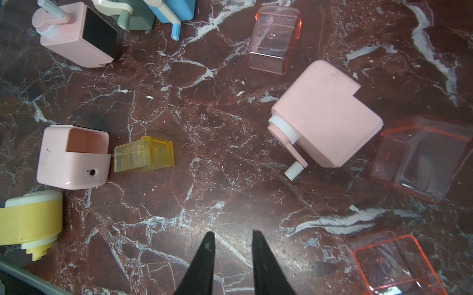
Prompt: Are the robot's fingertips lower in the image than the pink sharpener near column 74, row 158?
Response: Yes.

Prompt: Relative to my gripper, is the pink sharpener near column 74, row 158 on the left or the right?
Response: I'm going with left.

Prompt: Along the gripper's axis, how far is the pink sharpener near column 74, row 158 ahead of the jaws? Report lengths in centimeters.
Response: The pink sharpener near column 74, row 158 is 11.9 centimeters ahead.

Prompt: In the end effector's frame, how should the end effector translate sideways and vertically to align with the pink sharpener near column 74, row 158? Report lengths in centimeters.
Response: Move the gripper 20.3 centimeters to the left and 2.1 centimeters down.

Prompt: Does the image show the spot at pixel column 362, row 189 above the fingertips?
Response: Yes.

